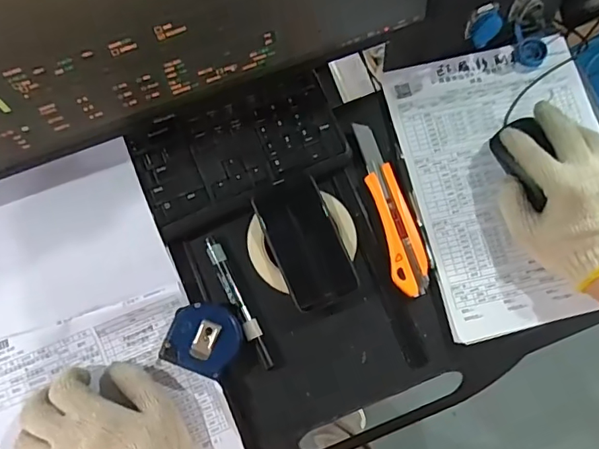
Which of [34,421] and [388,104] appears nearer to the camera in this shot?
[34,421]

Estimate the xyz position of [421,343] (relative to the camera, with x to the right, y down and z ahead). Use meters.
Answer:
(0.119, 0.116, 0.500)

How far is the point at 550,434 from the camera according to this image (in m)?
1.301

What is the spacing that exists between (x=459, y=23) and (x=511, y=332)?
31.5cm

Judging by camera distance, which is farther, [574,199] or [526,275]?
[526,275]

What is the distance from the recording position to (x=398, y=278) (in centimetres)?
50.6

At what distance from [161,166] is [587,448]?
4.200ft

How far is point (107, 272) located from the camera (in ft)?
1.660

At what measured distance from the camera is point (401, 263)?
507 millimetres

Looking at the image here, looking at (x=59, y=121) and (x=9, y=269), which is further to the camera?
(x=9, y=269)

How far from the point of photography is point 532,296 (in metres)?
0.510

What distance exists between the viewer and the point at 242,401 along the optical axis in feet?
1.612

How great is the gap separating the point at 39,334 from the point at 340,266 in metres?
0.297

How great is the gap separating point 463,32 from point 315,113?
0.572ft

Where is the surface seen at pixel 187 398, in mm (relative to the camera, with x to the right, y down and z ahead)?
(-108, 167, 489)

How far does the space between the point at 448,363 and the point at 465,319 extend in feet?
0.153

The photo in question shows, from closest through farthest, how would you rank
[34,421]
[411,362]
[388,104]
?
[34,421] < [411,362] < [388,104]

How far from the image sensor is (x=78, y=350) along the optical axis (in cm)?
49.7

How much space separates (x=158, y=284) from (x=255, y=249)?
0.331 feet

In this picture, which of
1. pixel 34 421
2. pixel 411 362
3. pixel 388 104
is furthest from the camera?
pixel 388 104

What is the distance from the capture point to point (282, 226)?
510 millimetres

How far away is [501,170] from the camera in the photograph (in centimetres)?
53.6

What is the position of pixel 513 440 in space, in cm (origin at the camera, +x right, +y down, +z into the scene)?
(56.9, 57.5, 134.4)
